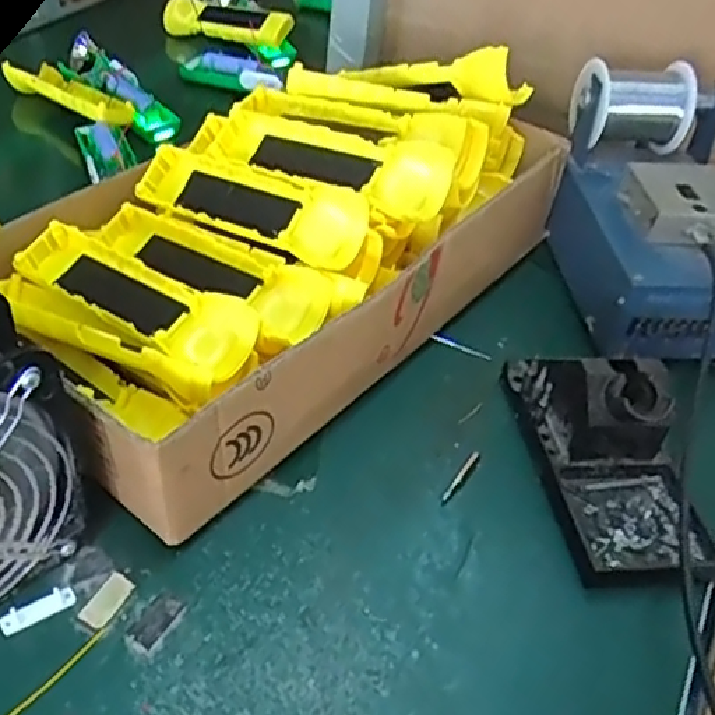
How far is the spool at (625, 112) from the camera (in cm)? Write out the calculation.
Opposite edges: (569, 105), (697, 105)
Actual size ≈ 9.7 cm
Apparent size = 697 − 569 = 128 px
Focal length ≈ 790 px
Distance from the camera = focal length × actual size ÷ apparent size = 790 × 9.7 ÷ 128 = 59.9 cm
